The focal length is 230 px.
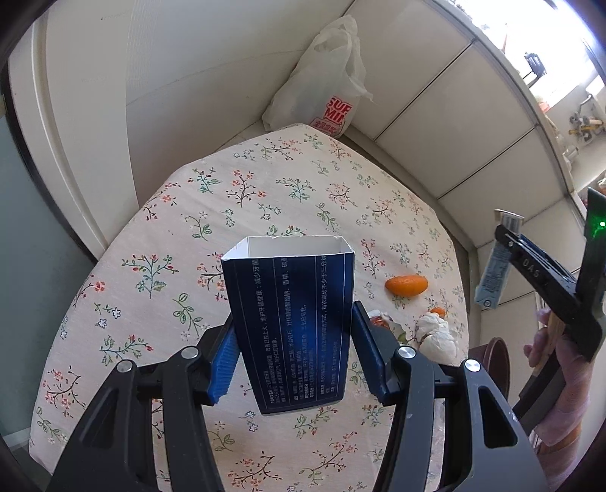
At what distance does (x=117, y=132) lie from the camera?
0.122 m

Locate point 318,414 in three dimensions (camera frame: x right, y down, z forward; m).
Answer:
(0.021, 0.178, 0.207)

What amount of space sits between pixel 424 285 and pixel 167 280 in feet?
1.174

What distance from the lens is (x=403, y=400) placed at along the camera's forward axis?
0.054 meters

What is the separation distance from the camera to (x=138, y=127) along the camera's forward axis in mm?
256

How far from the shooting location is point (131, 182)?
0.183 m

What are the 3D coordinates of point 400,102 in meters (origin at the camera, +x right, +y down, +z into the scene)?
(0.384, -0.560, 0.693)

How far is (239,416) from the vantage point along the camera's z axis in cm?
17.5

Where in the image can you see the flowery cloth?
(159, 235)

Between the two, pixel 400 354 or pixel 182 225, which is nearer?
pixel 400 354

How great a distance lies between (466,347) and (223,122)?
782mm

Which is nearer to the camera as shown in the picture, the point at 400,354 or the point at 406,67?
the point at 400,354

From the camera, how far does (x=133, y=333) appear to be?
0.536ft

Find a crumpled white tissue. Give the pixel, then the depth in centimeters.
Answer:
(439, 335), 28.1 centimeters

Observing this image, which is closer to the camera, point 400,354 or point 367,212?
point 400,354

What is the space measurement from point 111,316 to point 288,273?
0.187 m

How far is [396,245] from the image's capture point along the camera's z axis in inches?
14.54

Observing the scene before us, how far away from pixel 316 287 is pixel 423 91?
0.909 metres

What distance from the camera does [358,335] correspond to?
99 mm
